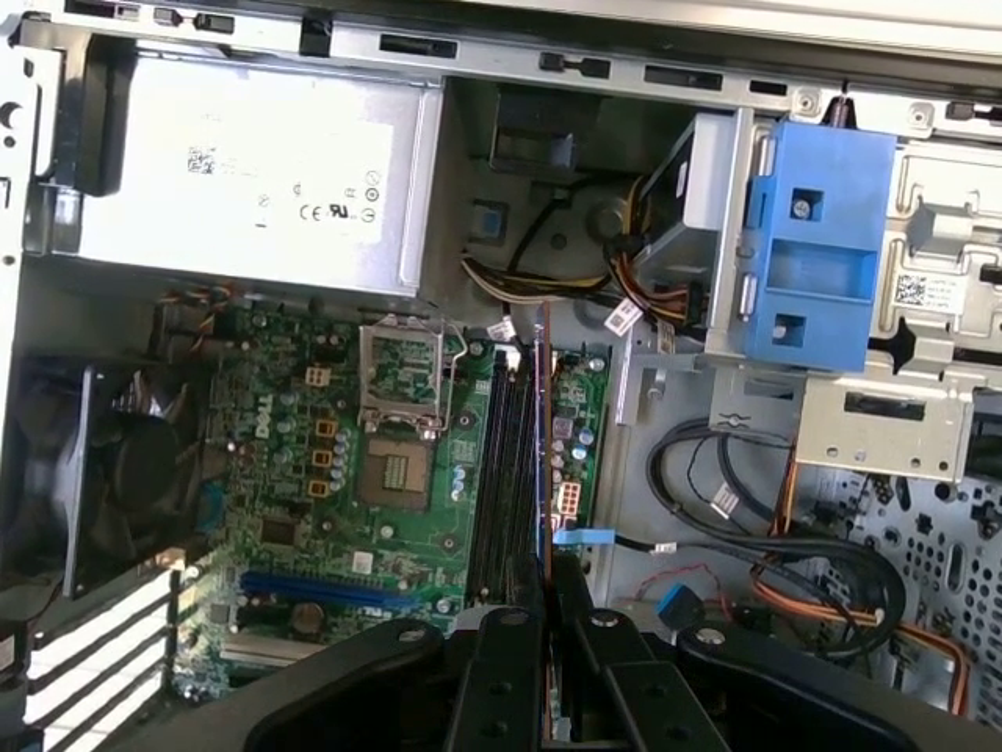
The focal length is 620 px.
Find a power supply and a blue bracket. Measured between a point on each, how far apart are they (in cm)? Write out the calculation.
Power supply: at (235, 171), depth ≈ 22.6 cm
Blue bracket: at (814, 253), depth ≈ 21.4 cm
Offset in the image plane ≈ 20.9 cm
Depth offset = 22.6 - 21.4 = 1.2 cm
Straight-line distance = √(offset in the image plane² + depth offset²) = √(20.9² + 1.2²) = 20.9 cm
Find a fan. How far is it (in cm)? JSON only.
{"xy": [94, 470], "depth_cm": 24.3}
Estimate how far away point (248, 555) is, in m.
0.38
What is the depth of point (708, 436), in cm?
36.6
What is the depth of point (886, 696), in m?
0.09
